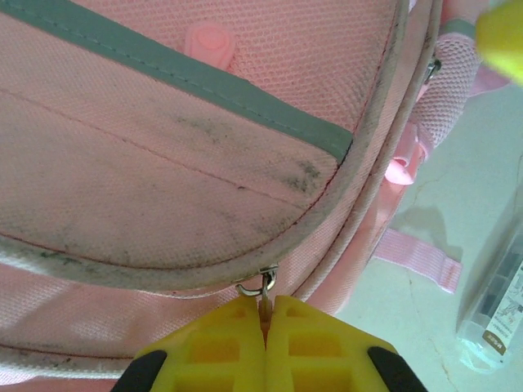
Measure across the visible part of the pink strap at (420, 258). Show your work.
True size ≈ 2.6 cm
Edges: (414, 271), (428, 243)
Size in the image = √((428 − 414)² + (271 − 243)²) = 31 px
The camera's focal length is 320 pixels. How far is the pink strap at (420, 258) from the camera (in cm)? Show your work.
Depth = focal length × true size ÷ size in the image = 320 × 2.6 ÷ 31 = 26.8 cm
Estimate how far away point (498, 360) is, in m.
0.249
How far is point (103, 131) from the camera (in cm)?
8.5
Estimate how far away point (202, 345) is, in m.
0.069
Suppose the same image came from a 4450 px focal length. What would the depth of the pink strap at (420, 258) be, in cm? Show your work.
Depth = focal length × true size ÷ size in the image = 4450 × 2.6 ÷ 31 = 373.2 cm
